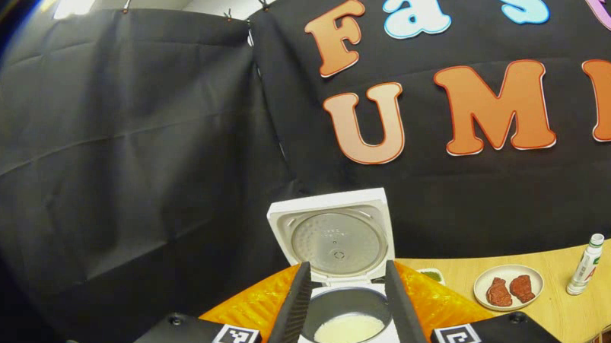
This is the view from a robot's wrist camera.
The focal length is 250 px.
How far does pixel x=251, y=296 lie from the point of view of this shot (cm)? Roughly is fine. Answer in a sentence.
It's roughly 11 cm from the lens.
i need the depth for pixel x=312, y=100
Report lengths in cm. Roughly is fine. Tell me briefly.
About 97 cm.
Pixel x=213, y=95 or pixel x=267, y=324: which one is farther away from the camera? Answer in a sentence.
Pixel x=213, y=95 is deeper.
